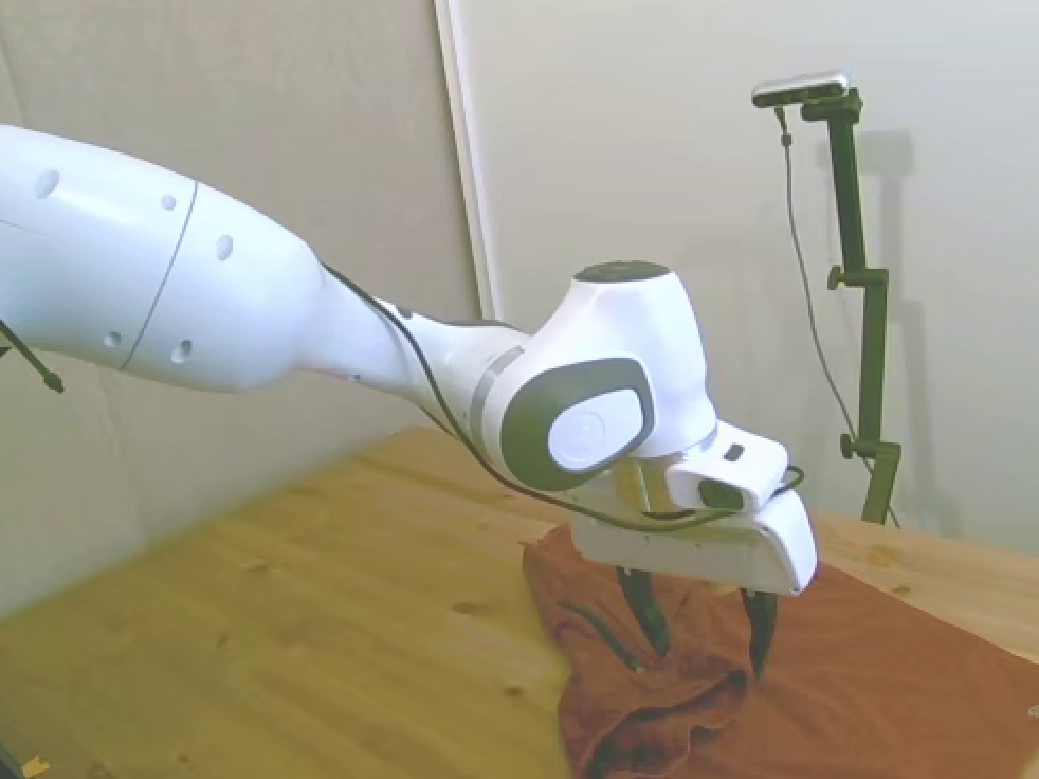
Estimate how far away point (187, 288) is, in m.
0.41
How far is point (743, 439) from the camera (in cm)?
61.7
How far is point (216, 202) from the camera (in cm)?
43.1
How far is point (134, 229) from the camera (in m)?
0.41
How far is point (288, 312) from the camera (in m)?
0.45
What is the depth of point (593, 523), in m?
0.69
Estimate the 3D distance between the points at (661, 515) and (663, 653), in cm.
16.3
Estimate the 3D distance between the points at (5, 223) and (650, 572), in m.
0.52
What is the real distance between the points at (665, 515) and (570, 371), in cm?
15.9
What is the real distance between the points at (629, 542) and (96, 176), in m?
0.46
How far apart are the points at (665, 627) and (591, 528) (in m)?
0.11
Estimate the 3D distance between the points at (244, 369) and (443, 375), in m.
0.19
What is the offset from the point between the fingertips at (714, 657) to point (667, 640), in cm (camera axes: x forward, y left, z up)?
1.9, 3.6, 0.7
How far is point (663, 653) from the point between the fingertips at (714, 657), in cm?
4.3
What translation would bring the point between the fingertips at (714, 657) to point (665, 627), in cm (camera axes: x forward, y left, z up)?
1.6, 3.8, 1.9
